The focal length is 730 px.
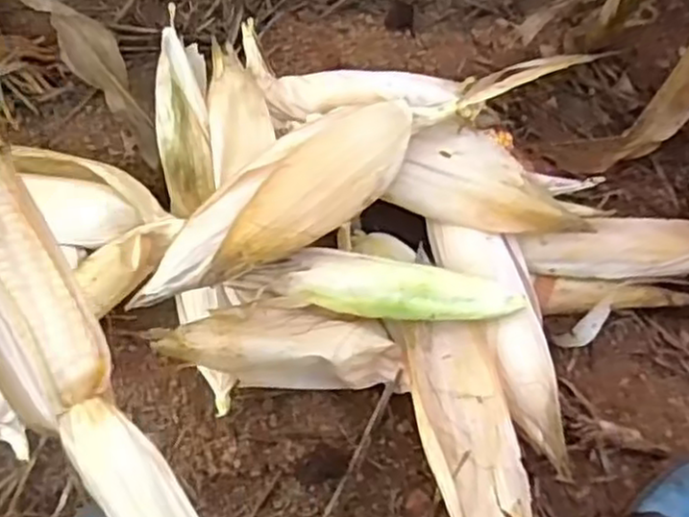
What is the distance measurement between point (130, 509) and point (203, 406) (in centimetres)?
38.9

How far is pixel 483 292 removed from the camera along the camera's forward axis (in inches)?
24.33

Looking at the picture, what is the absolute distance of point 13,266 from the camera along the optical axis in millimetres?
287

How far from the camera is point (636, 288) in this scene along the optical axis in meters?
0.732

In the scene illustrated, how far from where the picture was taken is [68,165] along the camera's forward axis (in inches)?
25.49

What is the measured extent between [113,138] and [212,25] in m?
0.163

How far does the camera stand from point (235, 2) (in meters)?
0.755

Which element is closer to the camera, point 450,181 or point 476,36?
point 450,181

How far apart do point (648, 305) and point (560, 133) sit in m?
0.186

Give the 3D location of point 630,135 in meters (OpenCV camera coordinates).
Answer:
(0.282, -0.124, 0.757)

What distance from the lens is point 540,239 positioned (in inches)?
27.48

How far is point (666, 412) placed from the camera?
73.1cm

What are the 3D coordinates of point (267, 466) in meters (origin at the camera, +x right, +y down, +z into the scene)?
(-0.071, 0.183, 0.664)

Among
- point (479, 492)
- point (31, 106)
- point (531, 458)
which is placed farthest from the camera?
point (31, 106)

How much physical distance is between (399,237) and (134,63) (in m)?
0.335

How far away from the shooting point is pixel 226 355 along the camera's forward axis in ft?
1.802

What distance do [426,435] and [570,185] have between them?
0.275 m

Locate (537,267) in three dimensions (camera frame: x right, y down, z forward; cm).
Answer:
(17.8, 0.7, 71.3)

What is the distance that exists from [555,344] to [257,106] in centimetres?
36.1

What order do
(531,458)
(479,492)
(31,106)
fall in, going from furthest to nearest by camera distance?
(31,106) → (531,458) → (479,492)

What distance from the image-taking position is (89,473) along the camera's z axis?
0.919 ft

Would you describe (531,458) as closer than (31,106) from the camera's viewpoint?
Yes

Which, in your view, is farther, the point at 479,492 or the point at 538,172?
the point at 538,172
